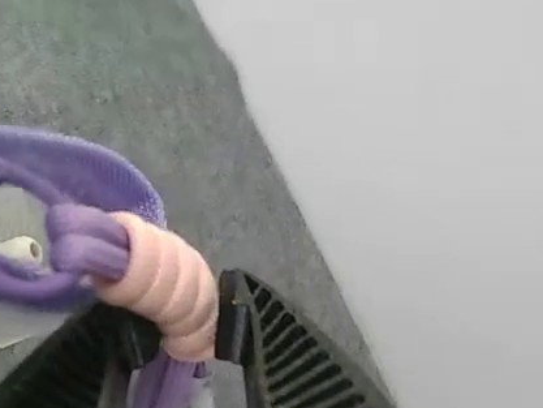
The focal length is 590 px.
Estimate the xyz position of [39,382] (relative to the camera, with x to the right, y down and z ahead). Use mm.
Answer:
(-36, 27, 90)

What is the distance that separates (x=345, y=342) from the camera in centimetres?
45.4

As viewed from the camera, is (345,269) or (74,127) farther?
(345,269)

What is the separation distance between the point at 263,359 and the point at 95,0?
0.374 meters

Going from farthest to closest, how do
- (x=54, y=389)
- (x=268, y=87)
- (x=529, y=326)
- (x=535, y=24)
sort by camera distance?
(x=268, y=87) > (x=529, y=326) > (x=535, y=24) > (x=54, y=389)

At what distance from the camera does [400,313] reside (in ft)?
1.550

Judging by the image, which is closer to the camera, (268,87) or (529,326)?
(529,326)

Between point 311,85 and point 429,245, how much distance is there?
0.484 ft

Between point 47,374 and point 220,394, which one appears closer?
point 47,374

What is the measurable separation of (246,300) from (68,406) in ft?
0.128

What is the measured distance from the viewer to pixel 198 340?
11.8cm

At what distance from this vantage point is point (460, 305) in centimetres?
43.8

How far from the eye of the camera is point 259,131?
477 mm

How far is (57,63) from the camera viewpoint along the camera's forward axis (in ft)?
1.228

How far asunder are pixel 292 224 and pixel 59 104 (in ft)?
0.639

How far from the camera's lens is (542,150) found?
0.365 meters

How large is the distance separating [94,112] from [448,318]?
0.295m

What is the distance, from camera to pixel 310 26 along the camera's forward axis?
43.1cm

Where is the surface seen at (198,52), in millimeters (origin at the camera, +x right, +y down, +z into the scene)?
(-57, -119, 457)

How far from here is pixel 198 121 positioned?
43.5 cm

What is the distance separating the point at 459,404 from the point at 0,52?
416 mm

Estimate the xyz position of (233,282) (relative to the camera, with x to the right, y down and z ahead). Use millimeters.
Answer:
(-8, 16, 122)

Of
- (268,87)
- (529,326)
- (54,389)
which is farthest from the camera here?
(268,87)
